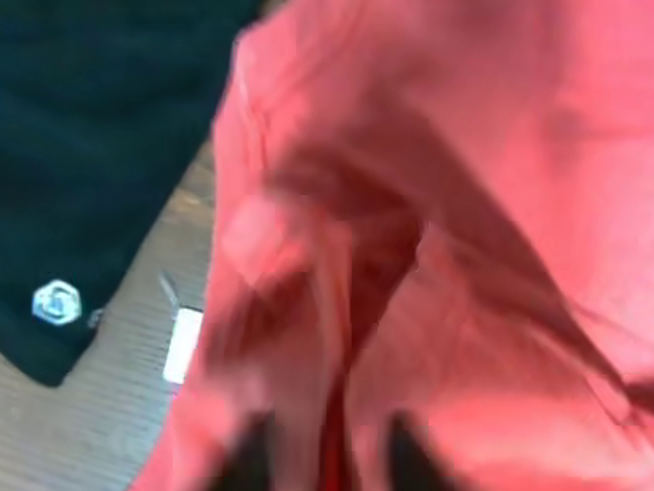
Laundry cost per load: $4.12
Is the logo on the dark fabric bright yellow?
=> No, the logo on the dark fabric is white.
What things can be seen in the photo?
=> Red cloth, dark fabric item, white tag, wooden surface
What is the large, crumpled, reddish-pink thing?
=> A piece of cloth
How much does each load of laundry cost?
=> Each load of laundry costs $4.12.
How far back from the lens is the small white logo @ column 56, row 303?
=> 213mm.
Compute the depth of pixel column 103, row 179 in camera coordinates.
=> 212mm.
Is the red cloth @ column 534, row 205 more distant from the camera than 500mm?
=> No.
distance from the red cloth @ column 534, row 205 to the small white logo @ column 56, row 303?
=> 196mm.
